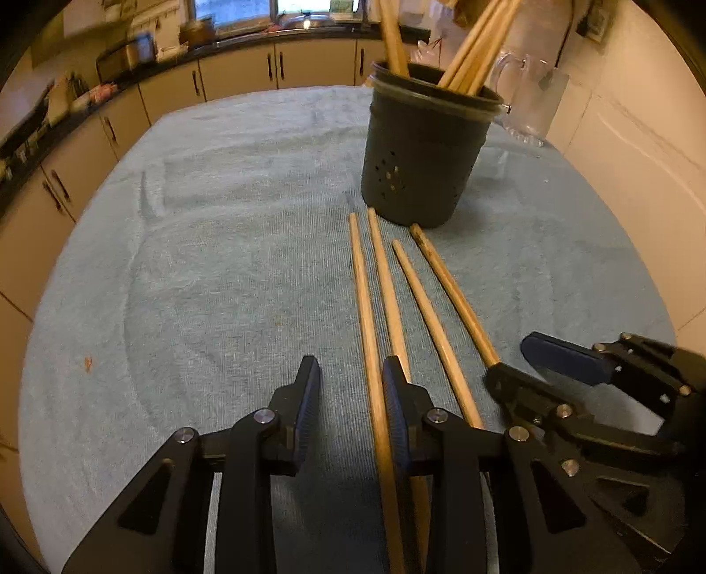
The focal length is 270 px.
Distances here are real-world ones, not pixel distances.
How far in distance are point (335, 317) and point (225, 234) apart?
0.322ft

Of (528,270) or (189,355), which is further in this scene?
(528,270)

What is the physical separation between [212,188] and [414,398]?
0.218 metres

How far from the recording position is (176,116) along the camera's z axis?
0.310 m

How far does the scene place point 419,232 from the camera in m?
0.173

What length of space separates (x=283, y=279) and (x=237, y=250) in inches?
1.61

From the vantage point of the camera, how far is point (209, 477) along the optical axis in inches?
2.41

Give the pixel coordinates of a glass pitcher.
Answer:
(529, 101)

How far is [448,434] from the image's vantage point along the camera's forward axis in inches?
2.69

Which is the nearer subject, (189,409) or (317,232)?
(189,409)

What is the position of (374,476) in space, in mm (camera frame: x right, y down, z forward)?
(11, 82, 103)

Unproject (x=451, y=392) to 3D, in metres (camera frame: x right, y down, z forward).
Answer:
(0.051, 0.050, 0.125)

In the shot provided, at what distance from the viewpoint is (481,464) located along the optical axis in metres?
0.062

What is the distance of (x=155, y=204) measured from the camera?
18.7 cm

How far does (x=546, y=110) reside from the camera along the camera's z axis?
0.266 metres

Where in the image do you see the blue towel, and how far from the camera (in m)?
(212, 247), 0.164 m

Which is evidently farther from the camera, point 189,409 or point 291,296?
point 291,296

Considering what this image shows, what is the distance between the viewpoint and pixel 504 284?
0.162 meters

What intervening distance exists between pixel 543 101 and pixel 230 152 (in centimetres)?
44.3

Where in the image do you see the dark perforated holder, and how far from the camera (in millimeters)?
(423,150), 131 millimeters
